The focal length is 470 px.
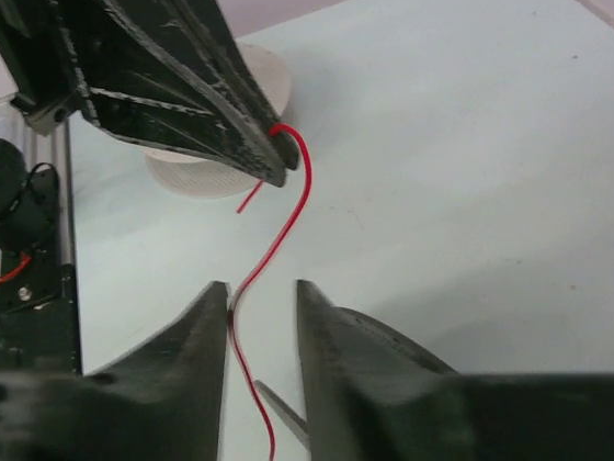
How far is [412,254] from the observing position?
0.47m

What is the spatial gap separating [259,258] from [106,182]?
239 millimetres

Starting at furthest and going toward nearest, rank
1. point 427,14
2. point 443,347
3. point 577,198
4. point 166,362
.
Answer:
point 427,14 > point 577,198 > point 443,347 > point 166,362

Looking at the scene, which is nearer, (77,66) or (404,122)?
(77,66)

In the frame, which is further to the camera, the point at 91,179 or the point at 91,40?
the point at 91,179

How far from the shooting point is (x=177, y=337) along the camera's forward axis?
94mm

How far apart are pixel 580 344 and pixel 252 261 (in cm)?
30.0

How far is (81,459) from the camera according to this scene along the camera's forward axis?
1.42 inches

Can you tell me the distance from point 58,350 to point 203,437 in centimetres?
44.8

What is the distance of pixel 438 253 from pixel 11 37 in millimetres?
401

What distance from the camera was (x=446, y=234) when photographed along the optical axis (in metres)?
0.48

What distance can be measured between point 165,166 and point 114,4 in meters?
0.45

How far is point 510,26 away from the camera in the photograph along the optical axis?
64.3cm

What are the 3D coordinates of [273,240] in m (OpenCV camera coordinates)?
(-0.037, 0.011, 0.500)

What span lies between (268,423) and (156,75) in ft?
1.05

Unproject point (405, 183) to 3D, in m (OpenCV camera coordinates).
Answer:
(0.104, -0.050, 0.522)

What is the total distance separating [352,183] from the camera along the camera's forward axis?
0.53 meters

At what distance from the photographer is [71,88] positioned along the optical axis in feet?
0.57

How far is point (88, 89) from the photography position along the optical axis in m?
0.17

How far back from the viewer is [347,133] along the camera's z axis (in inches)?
22.58

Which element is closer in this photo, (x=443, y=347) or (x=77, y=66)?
(x=77, y=66)

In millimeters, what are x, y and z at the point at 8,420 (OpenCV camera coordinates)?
(-20, 13, 30)

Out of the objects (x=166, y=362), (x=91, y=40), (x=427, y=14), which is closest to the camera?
(x=166, y=362)
